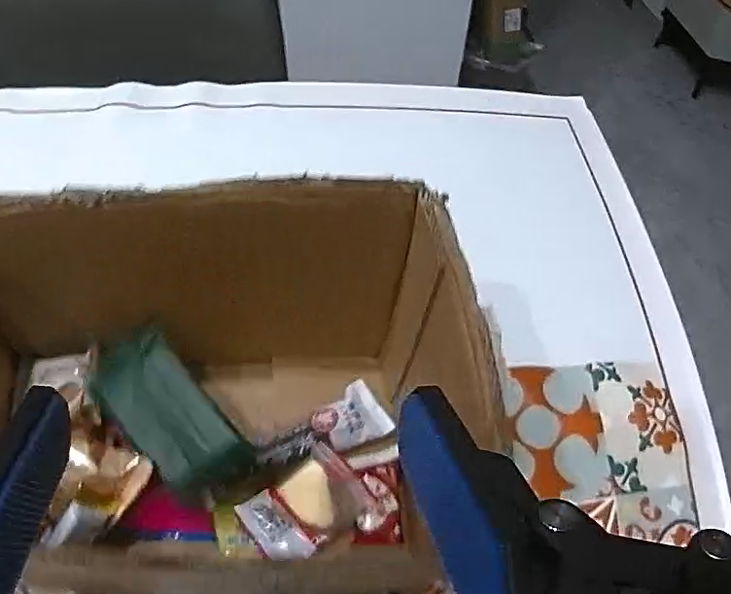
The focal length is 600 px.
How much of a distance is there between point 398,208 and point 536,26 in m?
2.22

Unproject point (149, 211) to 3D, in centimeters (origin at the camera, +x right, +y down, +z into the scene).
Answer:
(-9.1, -3.6, 23.9)

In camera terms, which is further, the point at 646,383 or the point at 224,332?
the point at 646,383

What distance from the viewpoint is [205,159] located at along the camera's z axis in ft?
1.55

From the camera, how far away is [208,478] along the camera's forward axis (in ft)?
0.91

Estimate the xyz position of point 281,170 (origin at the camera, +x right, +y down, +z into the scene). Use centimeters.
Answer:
(-6.7, -10.1, 47.2)

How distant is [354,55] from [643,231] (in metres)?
1.07

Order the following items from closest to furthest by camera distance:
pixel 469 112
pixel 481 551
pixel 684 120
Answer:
pixel 481 551 < pixel 469 112 < pixel 684 120

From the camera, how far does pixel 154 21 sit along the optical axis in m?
0.52

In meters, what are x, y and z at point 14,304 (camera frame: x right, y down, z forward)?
(-0.184, 0.008, 0.278)

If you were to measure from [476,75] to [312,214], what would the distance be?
4.519 feet

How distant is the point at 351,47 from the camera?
1345 mm

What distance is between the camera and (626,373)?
15.28 inches

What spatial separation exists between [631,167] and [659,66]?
0.74m

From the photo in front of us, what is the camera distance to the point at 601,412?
0.37 metres

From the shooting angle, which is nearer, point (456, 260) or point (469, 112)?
point (456, 260)

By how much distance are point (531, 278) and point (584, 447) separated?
132 mm

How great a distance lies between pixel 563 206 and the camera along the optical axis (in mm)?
477

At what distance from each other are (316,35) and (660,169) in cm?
112.3

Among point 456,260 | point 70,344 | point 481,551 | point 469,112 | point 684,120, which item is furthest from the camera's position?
point 684,120

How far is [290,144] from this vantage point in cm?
49.3

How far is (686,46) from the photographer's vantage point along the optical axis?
2.05 m

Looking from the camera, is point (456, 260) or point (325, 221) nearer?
point (456, 260)
